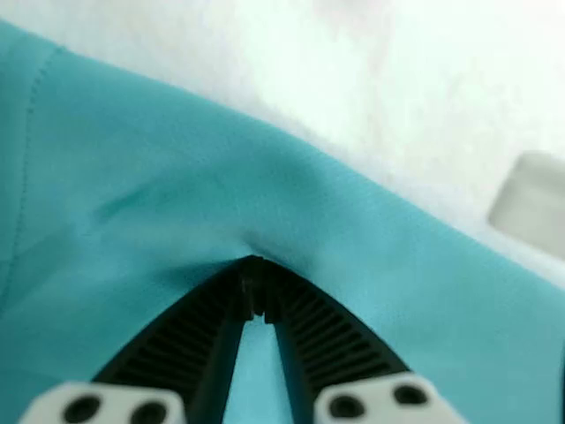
(1) Let me know the depth of the teal shirt at (133, 177).
[A] 7.6 centimetres
[B] 12.8 centimetres
[C] 21.6 centimetres
Solution: B
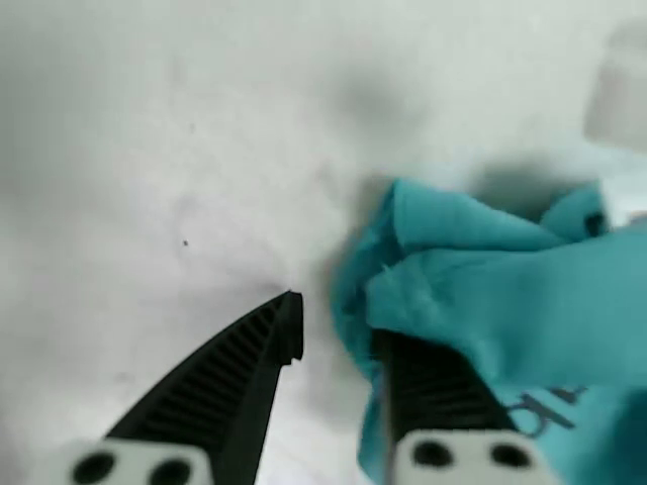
(2) Let me know the depth of the white table at (153, 152).
[A] 15.7 centimetres
[B] 4.7 centimetres
[C] 7.1 centimetres
[D] 10.6 centimetres
Solution: D
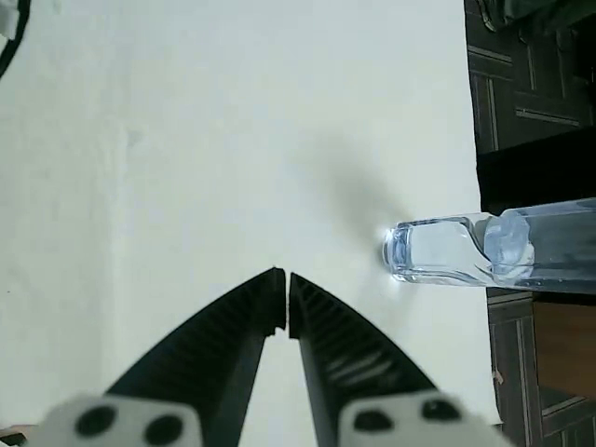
(3) Let me know the depth of the surface at (478, 258).
[A] 32.0 centimetres
[B] 113.1 centimetres
[C] 60.2 centimetres
[D] 212.4 centimetres
Solution: A
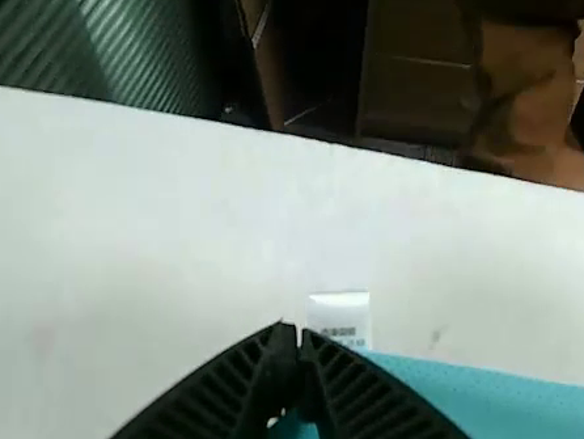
(4) Let me know the depth of the surface at (500, 226).
[A] 33.3 centimetres
[B] 48.7 centimetres
Solution: A
